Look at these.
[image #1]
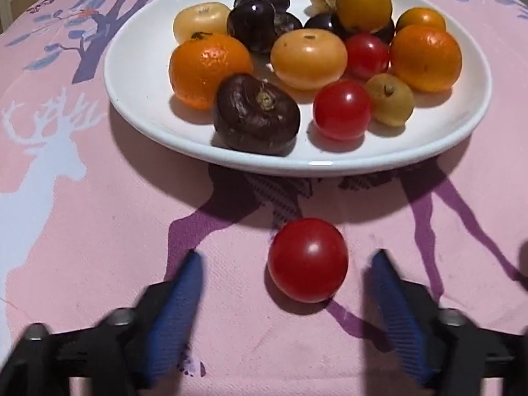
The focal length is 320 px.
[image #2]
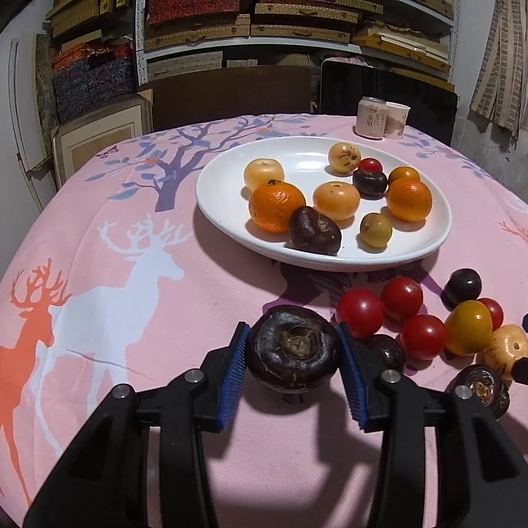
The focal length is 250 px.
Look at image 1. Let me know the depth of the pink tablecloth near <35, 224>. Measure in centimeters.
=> 13.0
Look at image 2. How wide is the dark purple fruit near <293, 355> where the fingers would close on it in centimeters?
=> 4.1
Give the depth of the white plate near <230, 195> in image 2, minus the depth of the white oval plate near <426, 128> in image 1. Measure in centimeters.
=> 8.1
